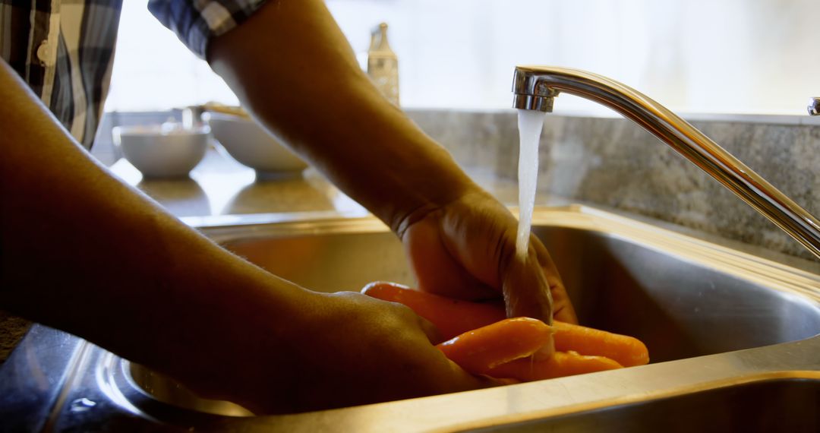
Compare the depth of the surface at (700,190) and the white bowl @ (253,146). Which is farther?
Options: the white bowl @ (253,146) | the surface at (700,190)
the white bowl @ (253,146)

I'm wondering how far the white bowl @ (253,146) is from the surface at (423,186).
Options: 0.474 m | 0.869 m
0.474 m

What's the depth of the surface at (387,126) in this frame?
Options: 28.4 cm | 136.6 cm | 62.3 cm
62.3 cm

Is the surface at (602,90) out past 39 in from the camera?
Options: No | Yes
No

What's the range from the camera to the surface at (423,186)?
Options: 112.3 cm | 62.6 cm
62.6 cm

